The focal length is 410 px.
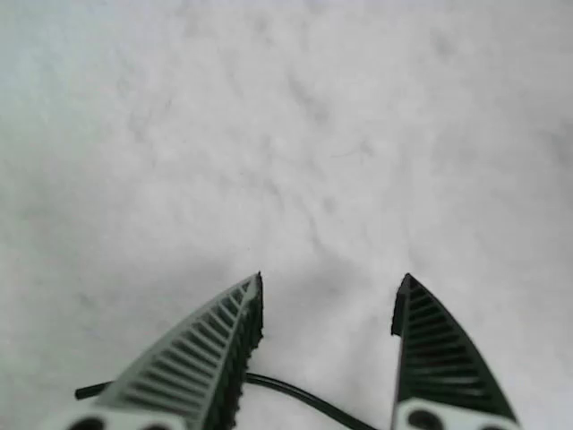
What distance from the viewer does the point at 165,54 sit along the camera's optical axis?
0.149m

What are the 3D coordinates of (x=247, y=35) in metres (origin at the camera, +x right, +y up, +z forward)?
(-0.011, 0.062, 0.145)

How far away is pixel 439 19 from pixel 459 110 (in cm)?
3.1

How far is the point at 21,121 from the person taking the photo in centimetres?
15.6

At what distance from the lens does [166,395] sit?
0.084m

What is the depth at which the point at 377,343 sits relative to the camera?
0.145 meters

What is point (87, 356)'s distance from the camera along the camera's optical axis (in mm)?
158

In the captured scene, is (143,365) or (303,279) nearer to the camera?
(143,365)

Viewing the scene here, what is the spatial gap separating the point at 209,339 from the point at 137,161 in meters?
0.080

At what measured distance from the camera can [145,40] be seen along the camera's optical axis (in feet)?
0.491

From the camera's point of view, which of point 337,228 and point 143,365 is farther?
point 337,228

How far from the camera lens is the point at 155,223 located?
15.2 centimetres

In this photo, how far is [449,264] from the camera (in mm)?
141

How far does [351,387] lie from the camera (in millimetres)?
146

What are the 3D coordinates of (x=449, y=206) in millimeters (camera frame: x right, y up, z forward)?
(59, 1, 139)

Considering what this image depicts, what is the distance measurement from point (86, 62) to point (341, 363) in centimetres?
14.5

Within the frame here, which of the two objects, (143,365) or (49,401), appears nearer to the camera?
(143,365)

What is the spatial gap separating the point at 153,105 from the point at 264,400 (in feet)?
0.380

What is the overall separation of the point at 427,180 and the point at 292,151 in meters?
0.048

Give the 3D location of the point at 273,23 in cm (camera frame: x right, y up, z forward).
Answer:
(-0.1, 6.6, 14.3)

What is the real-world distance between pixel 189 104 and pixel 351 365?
4.35 inches
